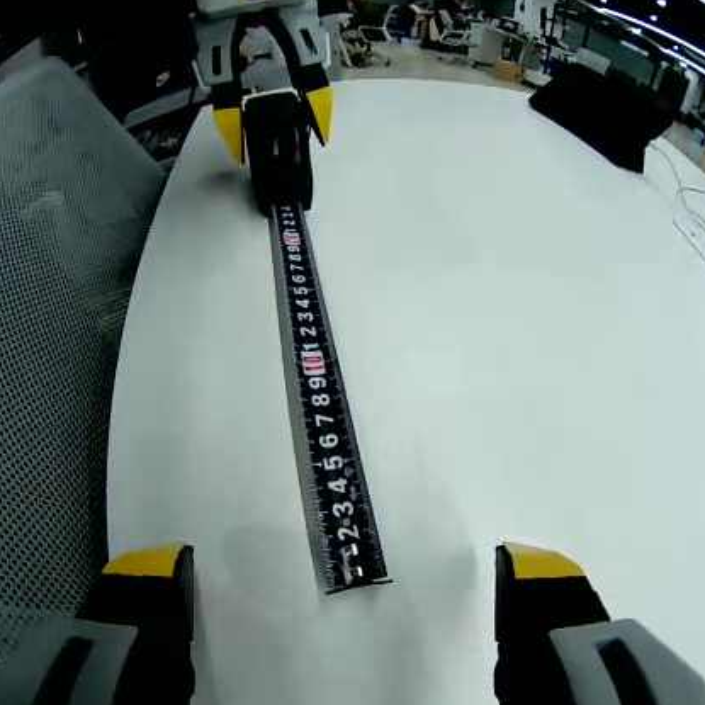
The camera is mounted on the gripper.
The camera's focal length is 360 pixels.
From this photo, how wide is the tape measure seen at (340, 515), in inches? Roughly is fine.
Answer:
approx. 1 inch
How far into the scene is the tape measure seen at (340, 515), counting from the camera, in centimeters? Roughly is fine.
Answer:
approx. 14 centimeters
